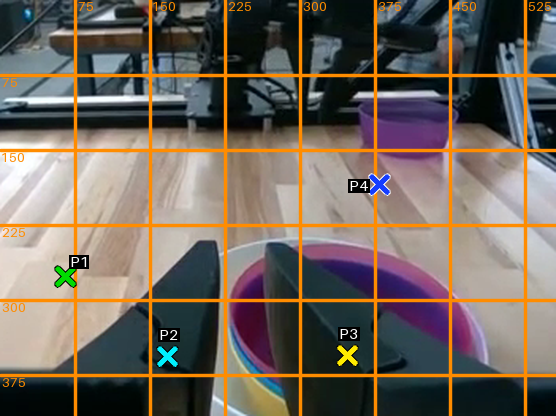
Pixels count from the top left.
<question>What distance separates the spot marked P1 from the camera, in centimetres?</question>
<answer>approx. 41.1 centimetres</answer>
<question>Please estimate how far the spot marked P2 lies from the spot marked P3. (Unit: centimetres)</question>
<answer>approx. 2.2 centimetres</answer>
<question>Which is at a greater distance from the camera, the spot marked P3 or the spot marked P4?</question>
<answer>the spot marked P4</answer>
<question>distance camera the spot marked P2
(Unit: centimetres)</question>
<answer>approx. 6.0 centimetres</answer>
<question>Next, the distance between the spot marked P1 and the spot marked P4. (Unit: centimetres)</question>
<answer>approx. 36.0 centimetres</answer>
